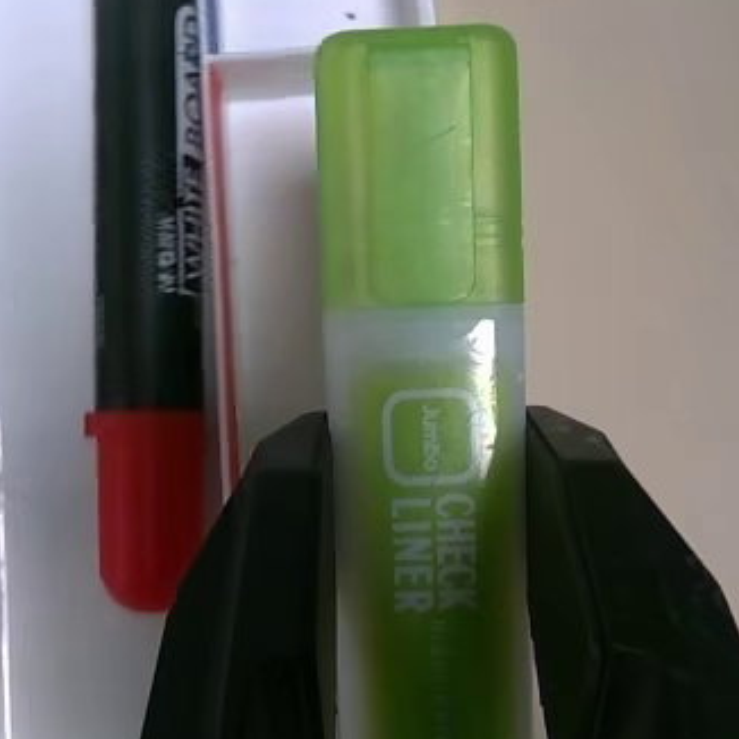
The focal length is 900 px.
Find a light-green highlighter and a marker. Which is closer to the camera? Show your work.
Light-green highlighter: pixel (425, 316), depth ≈ 10.7 cm
Marker: pixel (150, 270), depth ≈ 14.6 cm
Comparison: 10.7 < 14.6
Answer: light-green highlighter
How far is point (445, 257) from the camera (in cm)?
10.6
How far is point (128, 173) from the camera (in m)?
0.147
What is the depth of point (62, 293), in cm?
16.3
